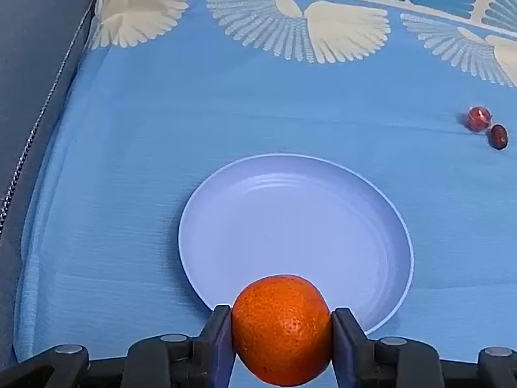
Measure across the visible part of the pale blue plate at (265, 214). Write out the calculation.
Physical size ≈ 20.3 cm
Edges: (180, 219), (413, 256)
Size in pixels = sqrt((413 - 180)^2 + (256 - 219)^2) = 236 px
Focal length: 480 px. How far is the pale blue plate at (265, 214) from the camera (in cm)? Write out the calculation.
Depth = focal length * physical size / size in pixels = 480 * 20.3 / 236 = 41.3 cm
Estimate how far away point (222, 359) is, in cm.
11.4
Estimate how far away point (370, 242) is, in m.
0.433
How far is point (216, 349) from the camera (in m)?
0.110
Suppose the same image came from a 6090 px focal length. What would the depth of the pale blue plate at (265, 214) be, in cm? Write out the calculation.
Depth = focal length * physical size / size in pixels = 6090 * 20.3 / 236 = 523.8 cm
